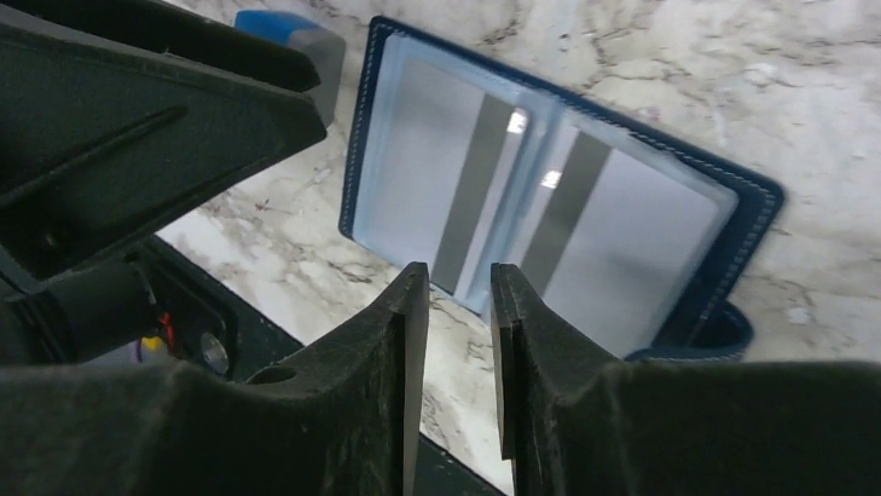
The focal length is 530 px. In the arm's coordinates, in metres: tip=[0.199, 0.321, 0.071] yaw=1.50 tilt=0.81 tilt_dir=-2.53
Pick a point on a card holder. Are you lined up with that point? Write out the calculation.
Card holder: pixel (504, 172)
Going straight down, the gripper lands at: (534, 231)
Gap right in the image ≈ -0.012 m
Gap up in the image ≈ 0.020 m
Image right, in the arm's axes = (cos(yaw), sin(yaw)) = (cos(1.50), sin(1.50)) = (0.071, 0.997)
Image up, in the arm's axes = (-sin(yaw), cos(yaw)) = (-0.997, 0.071)
Move = gap right * image right + gap up * image up = -0.012 * (0.071, 0.997) + 0.020 * (-0.997, 0.071) = (-0.021, -0.011) m
Target = tip + move = (0.199, 0.321) + (-0.021, -0.011) = (0.178, 0.310) m
Distance to move = sqrt((-0.021)^2 + (-0.011)^2) = 0.024 m
Lined up (within 0.02 m)? 0.024 >= 0.02, so no
